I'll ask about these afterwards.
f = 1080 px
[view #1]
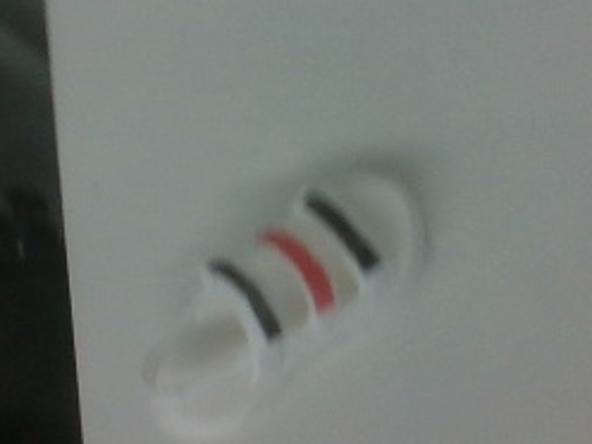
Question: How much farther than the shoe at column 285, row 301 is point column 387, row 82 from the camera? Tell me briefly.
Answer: Approximately 0.061 m.

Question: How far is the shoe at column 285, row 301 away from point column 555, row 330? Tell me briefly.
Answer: Estimated: 0.099 m.

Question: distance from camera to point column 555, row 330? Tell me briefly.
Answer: The camera is 0.396 m from point column 555, row 330.

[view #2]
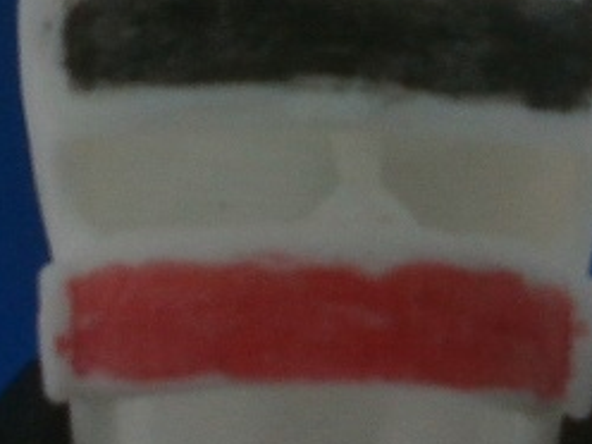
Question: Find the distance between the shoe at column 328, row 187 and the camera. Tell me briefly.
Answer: 0.086 m, roughly.

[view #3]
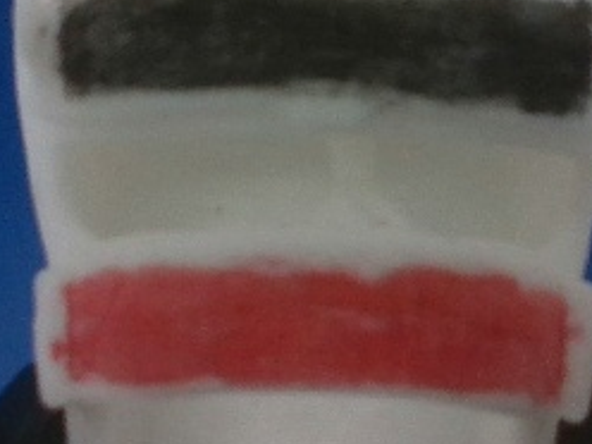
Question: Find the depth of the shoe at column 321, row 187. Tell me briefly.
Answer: Estimated at 0.088 m.

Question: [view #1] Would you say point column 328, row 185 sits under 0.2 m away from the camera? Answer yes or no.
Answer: no

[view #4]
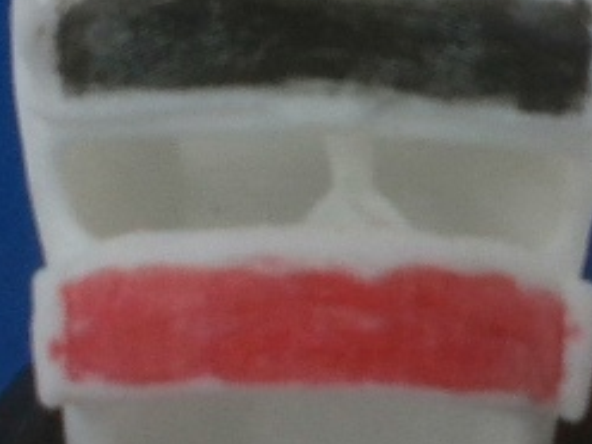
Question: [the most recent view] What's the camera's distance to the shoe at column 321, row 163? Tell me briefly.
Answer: 0.085 m or so.

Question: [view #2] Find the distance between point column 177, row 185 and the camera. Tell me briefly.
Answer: Roughly 0.088 m.

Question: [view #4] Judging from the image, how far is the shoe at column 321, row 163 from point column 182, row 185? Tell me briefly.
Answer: My estimate is 0.011 m.

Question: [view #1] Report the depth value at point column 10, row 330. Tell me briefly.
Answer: 0.510 m.

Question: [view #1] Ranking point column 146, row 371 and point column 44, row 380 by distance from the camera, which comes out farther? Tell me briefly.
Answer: Point column 44, row 380 is the more distant one.

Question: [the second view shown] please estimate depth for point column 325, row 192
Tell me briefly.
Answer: Maybe 0.086 m.

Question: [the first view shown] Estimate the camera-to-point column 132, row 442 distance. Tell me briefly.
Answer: It's 0.445 m away.

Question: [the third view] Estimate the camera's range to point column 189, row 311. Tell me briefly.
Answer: 0.086 m from the camera.

